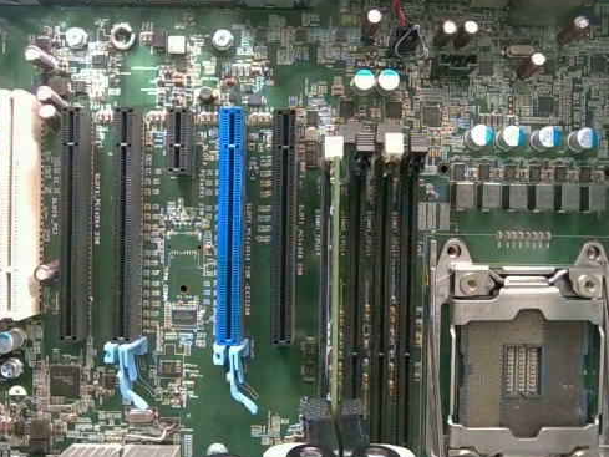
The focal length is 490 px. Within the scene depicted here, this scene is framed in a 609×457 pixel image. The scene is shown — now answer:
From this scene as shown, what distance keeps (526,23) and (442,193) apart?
0.247 ft

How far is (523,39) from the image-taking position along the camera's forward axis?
0.19 meters

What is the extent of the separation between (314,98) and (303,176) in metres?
0.03

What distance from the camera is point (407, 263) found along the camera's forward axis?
0.19 m

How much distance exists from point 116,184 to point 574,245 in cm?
18.2

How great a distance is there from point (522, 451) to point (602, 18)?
0.576ft

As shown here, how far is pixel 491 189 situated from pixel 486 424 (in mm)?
92

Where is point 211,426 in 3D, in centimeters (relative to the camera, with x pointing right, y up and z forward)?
(-3.7, -7.9, 19.5)

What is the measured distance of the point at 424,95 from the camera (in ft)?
0.64

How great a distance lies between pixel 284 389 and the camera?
19.5 centimetres

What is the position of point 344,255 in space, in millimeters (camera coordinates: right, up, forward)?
(16, -11, 192)

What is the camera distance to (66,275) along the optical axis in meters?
0.19

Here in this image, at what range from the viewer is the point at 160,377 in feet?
0.64

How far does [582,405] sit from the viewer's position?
192 mm

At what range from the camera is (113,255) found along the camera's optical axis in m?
0.19

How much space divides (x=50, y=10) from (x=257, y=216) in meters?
0.12

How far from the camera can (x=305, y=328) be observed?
0.20 m

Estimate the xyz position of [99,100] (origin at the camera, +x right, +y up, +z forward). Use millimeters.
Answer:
(-82, 51, 195)
